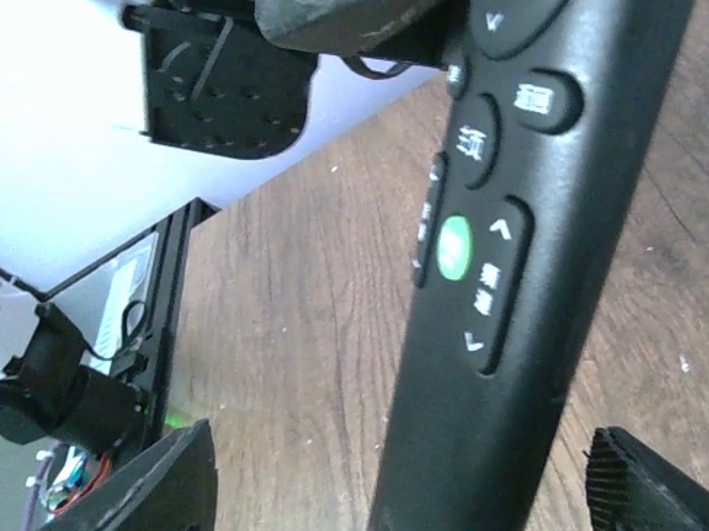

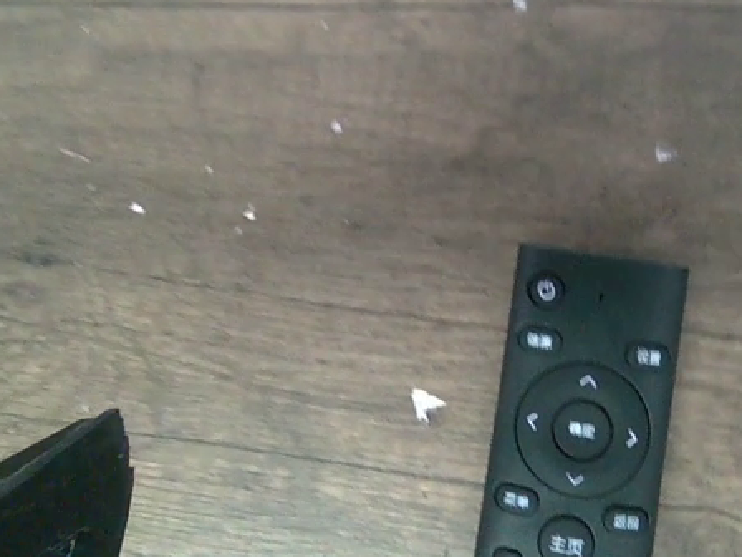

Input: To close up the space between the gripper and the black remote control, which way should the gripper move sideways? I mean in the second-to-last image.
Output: right
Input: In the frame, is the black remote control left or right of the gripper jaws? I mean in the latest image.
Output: right
